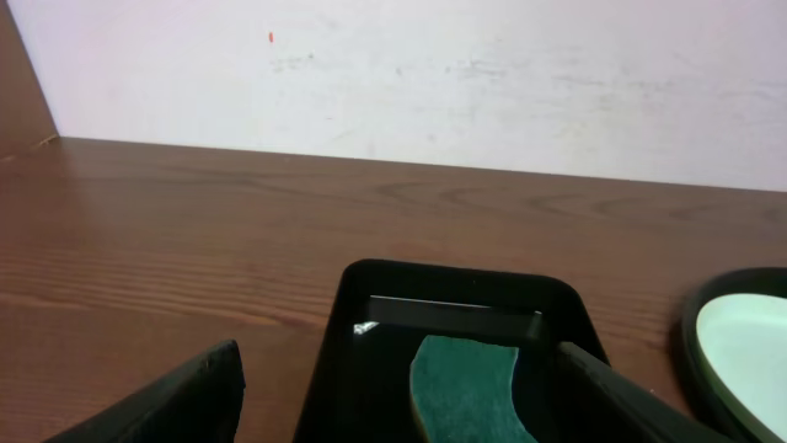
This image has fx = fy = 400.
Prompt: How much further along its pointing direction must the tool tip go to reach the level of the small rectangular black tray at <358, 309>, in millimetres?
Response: About 188 millimetres.

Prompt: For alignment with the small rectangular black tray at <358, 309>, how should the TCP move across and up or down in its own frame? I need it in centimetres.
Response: 3.1 centimetres left / 13.3 centimetres down.

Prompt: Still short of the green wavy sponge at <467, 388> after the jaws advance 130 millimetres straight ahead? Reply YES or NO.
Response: NO.

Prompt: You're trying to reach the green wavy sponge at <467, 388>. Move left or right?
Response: Right.

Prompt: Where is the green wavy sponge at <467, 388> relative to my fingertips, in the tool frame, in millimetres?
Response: 44 millimetres right / 124 millimetres down / 102 millimetres forward.

